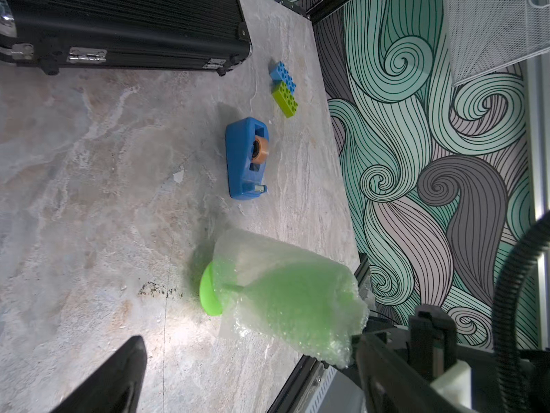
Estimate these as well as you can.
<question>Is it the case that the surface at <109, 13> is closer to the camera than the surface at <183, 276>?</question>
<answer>Yes.</answer>
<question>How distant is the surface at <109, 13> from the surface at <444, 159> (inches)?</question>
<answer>29 inches.</answer>
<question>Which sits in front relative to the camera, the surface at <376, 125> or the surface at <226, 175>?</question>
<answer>The surface at <226, 175>.</answer>
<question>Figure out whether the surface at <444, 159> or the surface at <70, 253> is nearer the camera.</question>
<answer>The surface at <70, 253>.</answer>
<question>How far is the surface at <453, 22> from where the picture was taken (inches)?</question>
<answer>22 inches.</answer>
